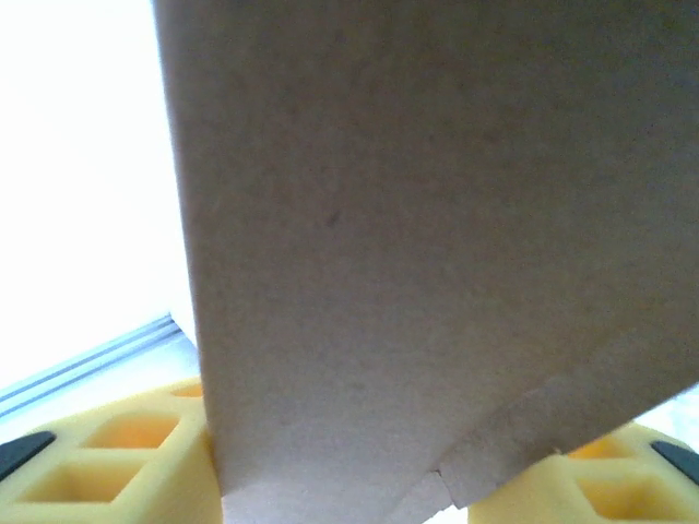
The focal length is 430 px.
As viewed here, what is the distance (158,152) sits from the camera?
51.9 cm

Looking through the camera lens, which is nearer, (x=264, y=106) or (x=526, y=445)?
(x=264, y=106)

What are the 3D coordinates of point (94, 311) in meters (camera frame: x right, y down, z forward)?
(-0.393, 0.080, 0.658)

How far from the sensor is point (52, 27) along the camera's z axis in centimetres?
43.6

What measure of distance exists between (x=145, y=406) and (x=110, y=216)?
605 mm

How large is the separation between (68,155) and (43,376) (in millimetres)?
354

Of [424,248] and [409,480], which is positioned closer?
[424,248]

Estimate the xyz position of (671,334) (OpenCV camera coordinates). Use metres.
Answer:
(0.039, 0.009, 0.051)

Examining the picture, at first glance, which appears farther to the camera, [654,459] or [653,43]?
[654,459]

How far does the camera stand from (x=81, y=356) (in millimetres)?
679

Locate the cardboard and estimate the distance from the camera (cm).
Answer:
(437, 218), 4.3 cm

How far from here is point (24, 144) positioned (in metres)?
0.47

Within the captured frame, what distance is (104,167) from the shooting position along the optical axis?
55.0cm

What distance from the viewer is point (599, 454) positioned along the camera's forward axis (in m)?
0.06

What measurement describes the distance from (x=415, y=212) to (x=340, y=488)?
0.202 ft

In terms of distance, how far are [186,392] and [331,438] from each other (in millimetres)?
30

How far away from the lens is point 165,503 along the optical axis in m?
0.05

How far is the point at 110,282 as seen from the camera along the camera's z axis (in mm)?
650
